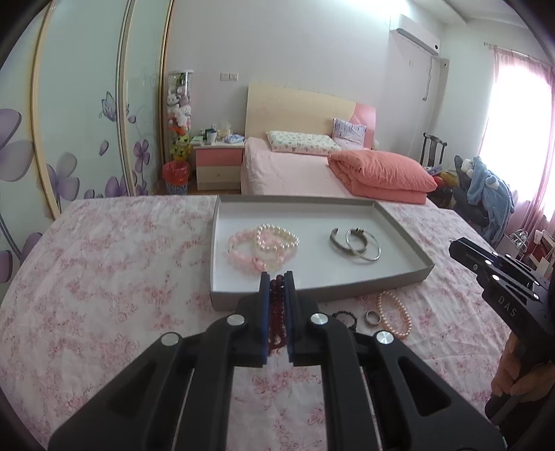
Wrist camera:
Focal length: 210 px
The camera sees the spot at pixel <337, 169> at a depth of 1.50 metres.
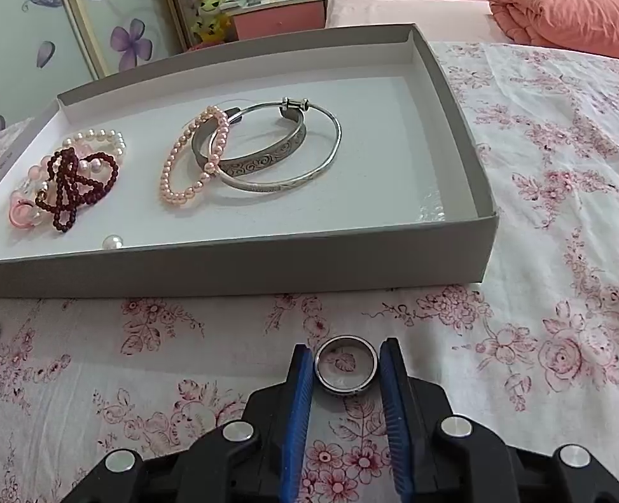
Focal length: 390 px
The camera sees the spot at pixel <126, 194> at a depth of 0.22 metres.
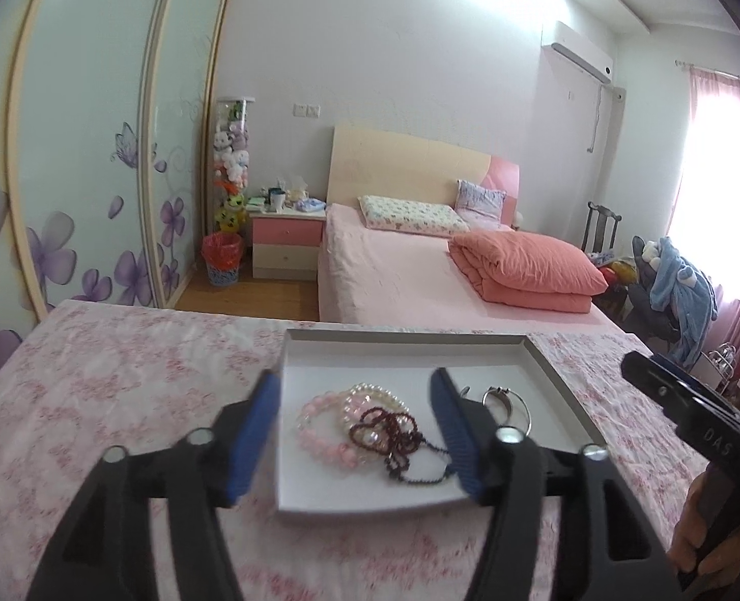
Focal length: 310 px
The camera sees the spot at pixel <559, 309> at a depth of 1.27 metres.
